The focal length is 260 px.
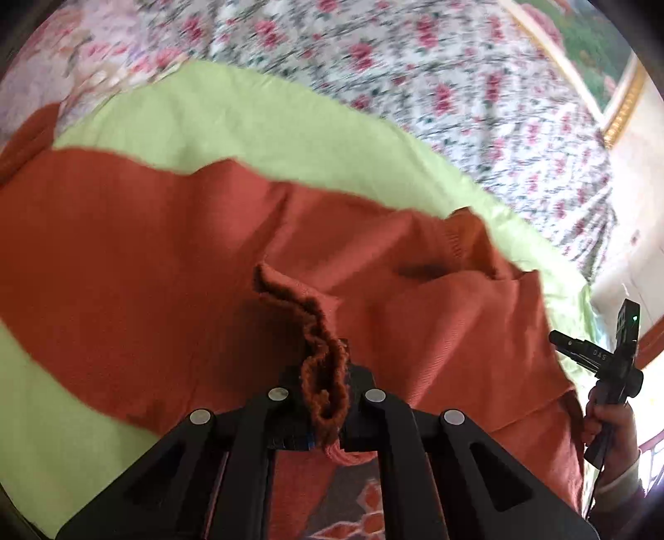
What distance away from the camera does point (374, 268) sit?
0.582ft

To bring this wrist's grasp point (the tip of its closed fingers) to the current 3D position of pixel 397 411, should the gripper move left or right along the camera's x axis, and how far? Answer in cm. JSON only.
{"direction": "right", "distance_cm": 2.1}

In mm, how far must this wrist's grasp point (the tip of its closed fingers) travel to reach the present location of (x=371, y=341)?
38

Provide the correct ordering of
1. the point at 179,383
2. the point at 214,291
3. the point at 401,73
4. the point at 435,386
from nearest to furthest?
the point at 179,383
the point at 214,291
the point at 435,386
the point at 401,73

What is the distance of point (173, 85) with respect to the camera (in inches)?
8.33

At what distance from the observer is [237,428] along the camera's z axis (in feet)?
0.212

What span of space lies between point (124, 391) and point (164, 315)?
0.044 metres

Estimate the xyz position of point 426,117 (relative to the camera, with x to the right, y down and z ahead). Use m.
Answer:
(0.155, -0.255, 0.320)

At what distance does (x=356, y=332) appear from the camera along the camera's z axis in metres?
0.156

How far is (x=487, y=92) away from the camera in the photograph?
10.35 inches

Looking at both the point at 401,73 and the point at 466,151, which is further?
the point at 466,151

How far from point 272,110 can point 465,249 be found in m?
0.267

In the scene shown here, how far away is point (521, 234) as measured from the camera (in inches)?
15.73

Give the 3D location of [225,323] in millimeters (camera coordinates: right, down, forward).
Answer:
(-51, 21, 120)

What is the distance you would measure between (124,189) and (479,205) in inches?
18.59

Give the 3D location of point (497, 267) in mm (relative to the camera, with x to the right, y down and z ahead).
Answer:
(192, -15, 244)

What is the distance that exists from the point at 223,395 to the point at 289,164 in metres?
0.208

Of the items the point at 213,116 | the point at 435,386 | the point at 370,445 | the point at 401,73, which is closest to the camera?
the point at 370,445

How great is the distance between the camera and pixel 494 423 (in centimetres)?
15.9

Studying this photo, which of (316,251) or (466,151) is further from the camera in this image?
(466,151)

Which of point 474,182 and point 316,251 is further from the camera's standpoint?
point 474,182

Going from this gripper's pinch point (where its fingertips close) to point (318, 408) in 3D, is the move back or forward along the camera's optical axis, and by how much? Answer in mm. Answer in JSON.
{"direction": "back", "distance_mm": 59}

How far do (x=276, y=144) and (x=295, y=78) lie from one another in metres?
0.161

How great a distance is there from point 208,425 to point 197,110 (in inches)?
11.68

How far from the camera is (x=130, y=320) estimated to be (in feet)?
0.328

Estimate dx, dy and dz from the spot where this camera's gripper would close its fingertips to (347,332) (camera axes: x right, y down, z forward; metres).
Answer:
(0.012, -0.003, 0.023)

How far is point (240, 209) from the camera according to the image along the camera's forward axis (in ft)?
0.503
